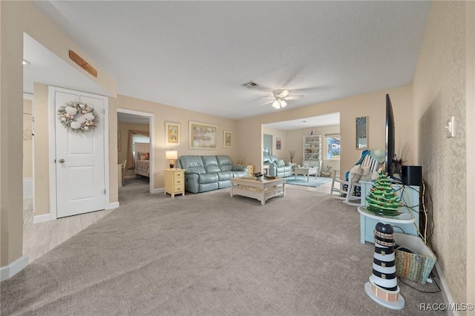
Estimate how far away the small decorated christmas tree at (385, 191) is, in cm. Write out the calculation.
Opposite edges: (382, 171), (382, 214)
True size ≈ 35.4 cm
Size in pixels = 214 - 171 = 43 px
Focal length ≈ 180 px
Depth = focal length · true size / size in pixels = 180 · 35.4 / 43 = 148.2 cm
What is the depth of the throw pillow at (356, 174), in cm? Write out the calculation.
Opposite edges: (356, 164), (356, 182)
True size ≈ 35.6 cm
Size in pixels = 182 - 164 = 18 px
Depth = focal length · true size / size in pixels = 180 · 35.6 / 18 = 356.0 cm
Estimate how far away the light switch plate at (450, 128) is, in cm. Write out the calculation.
Opposite edges: (451, 116), (451, 137)
True size ≈ 14.2 cm
Size in pixels = 137 - 116 = 21 px
Depth = focal length · true size / size in pixels = 180 · 14.2 / 21 = 121.7 cm
